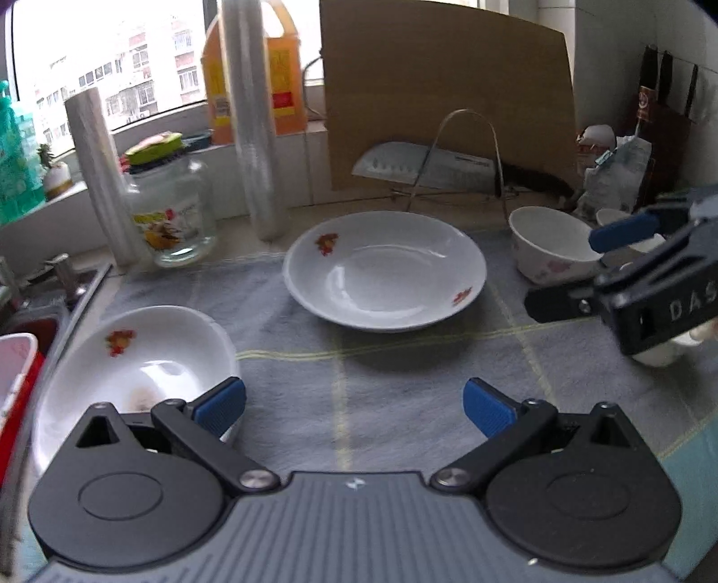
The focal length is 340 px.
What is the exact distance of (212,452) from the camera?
69 mm

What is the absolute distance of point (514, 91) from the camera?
0.318 metres

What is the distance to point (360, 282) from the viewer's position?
30.3cm

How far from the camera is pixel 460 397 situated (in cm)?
21.2

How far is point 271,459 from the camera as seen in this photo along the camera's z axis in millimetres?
180

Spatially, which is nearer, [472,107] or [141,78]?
[472,107]

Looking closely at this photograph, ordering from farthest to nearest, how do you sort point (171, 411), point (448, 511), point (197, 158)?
1. point (197, 158)
2. point (171, 411)
3. point (448, 511)

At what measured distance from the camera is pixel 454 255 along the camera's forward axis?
0.305 m

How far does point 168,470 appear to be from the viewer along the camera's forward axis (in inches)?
2.22

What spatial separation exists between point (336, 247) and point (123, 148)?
0.427m

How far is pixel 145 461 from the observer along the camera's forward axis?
0.188 feet

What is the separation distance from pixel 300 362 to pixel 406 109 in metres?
0.280

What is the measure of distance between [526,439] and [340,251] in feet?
0.920

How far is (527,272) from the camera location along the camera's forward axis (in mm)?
289

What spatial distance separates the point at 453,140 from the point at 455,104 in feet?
0.145

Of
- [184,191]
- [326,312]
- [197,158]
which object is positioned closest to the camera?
[326,312]

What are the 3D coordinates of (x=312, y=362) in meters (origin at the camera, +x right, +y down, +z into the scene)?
(-0.033, 0.047, 0.242)

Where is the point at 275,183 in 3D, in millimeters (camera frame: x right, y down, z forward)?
(-90, -128, 349)

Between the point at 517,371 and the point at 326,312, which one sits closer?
the point at 517,371

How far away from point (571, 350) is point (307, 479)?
25.6 cm

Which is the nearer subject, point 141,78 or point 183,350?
point 183,350

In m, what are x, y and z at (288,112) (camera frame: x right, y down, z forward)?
(-0.087, -0.236, 0.371)

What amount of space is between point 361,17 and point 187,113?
30.9 cm
